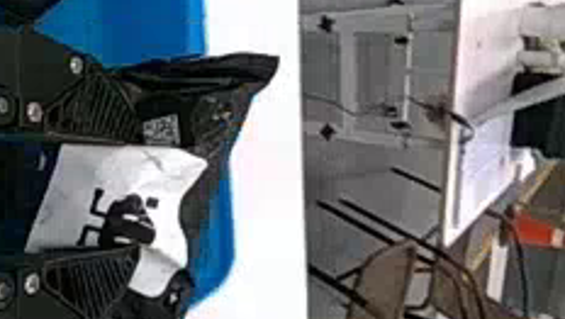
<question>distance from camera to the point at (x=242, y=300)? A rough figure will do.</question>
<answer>~51 cm</answer>
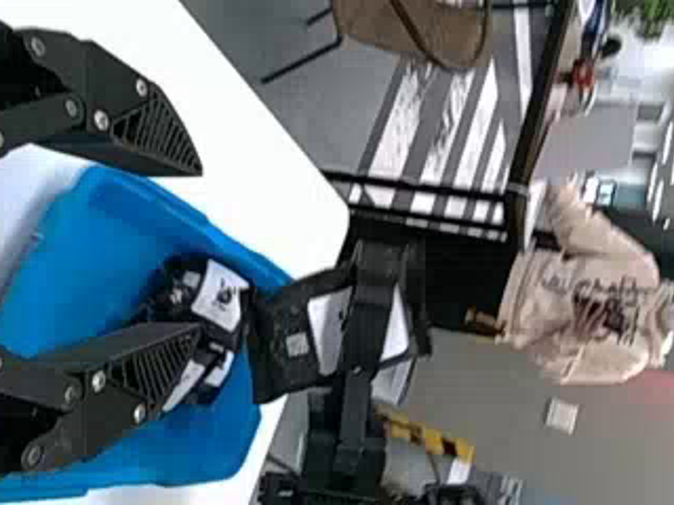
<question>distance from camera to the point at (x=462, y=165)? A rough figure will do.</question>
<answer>~407 cm</answer>
